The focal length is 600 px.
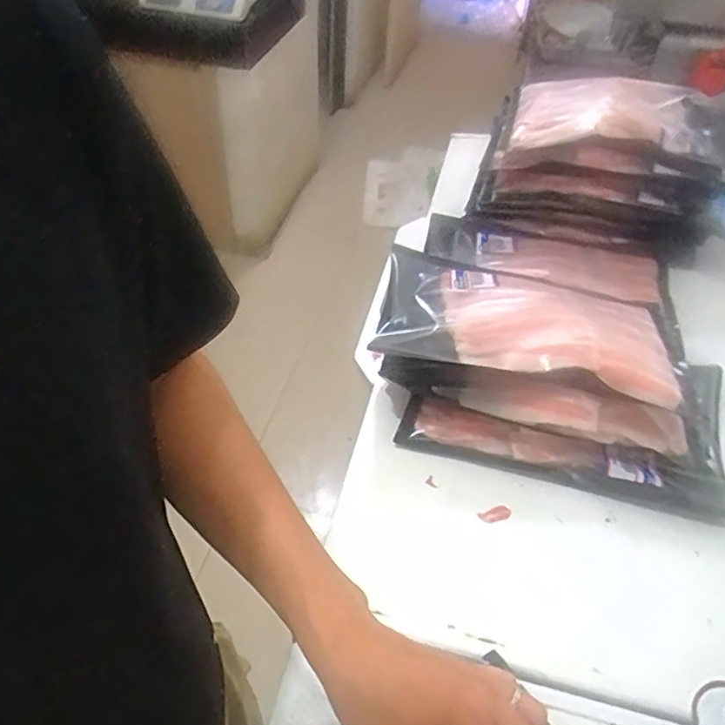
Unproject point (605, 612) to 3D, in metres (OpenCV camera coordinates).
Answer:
(0.200, 0.206, 0.504)

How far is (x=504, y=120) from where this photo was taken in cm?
78.2

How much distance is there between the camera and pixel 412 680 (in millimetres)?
352

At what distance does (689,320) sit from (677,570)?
12.80 inches

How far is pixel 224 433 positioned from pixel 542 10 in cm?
204.8

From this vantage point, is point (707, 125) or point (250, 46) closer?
point (707, 125)

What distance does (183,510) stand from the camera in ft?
1.48

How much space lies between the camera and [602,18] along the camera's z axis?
1668 millimetres

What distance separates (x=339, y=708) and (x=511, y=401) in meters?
0.30

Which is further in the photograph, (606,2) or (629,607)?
(606,2)

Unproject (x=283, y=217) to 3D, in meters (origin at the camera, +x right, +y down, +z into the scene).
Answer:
(-0.326, -0.599, 2.457)

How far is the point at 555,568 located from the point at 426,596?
0.369 ft

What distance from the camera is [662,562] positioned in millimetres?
514

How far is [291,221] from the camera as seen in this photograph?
2450 millimetres

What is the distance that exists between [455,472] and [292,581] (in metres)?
0.21

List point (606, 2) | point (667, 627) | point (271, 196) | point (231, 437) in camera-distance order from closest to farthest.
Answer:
point (231, 437) → point (667, 627) → point (606, 2) → point (271, 196)

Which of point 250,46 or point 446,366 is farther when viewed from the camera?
point 250,46

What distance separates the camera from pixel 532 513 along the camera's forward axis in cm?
53.1

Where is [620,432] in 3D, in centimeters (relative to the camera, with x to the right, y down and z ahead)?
(23.3, 6.2, 54.6)

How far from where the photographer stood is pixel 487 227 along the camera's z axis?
0.79 m

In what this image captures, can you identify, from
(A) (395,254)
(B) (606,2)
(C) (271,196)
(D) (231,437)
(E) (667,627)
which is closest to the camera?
(D) (231,437)

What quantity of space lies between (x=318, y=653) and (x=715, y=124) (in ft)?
2.41

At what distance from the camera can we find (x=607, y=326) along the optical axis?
56.5 cm
